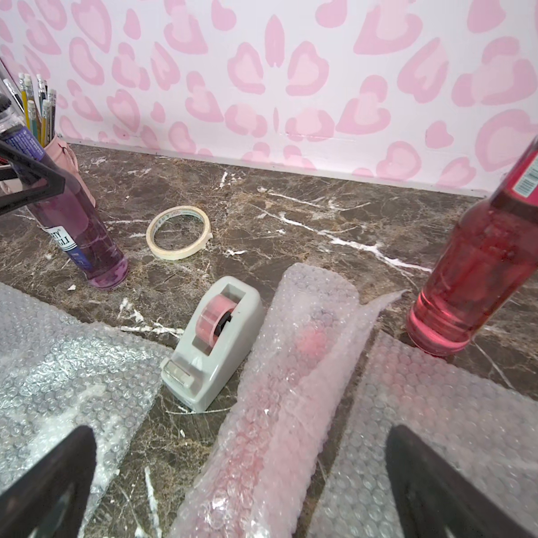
After mirroring the image horizontally, which of the two has the smaller x coordinate, the bottle @ 502,240 or the tape dispenser?
1. the tape dispenser
2. the bottle

2. the bottle

Counting the bottle @ 502,240 and the bubble wrap roll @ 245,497, how many lie further left in the image than the bubble wrap roll: one or none?
1. one
2. none

2. none

If an ultrasonic sensor beside the lens pinged both, which echo would return last: the tape dispenser or the bottle @ 502,240?
1. the bottle
2. the tape dispenser

2. the tape dispenser

